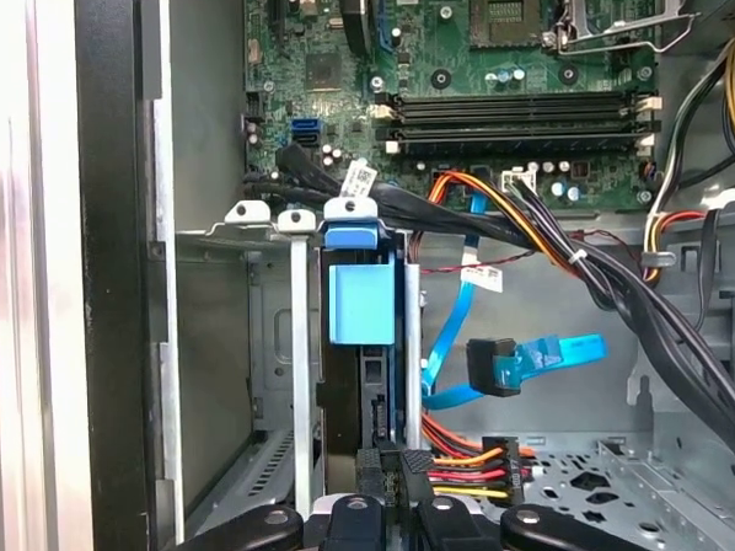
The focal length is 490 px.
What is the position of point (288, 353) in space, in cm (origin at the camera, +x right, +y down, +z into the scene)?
(-5.2, 5.1, 31.6)

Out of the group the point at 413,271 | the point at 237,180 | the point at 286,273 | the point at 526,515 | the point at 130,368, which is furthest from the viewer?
the point at 286,273

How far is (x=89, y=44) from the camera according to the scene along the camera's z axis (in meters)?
0.145

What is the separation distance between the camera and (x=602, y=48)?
0.278 metres

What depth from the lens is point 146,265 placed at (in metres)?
0.149

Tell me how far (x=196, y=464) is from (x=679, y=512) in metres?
0.211

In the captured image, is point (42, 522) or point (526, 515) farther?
point (42, 522)

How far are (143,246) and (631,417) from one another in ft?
0.989

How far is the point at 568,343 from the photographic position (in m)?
0.191

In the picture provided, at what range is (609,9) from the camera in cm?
28.7

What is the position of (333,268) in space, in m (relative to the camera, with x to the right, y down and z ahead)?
(-0.011, -0.002, 0.157)

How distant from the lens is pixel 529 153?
0.285m

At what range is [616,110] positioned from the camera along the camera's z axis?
0.927ft

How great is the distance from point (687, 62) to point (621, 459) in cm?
24.2

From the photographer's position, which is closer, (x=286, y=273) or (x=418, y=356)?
(x=418, y=356)

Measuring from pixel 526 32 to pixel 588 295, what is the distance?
16.4 centimetres

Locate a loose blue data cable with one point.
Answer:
[534,357]

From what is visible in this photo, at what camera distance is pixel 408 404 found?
0.170 metres
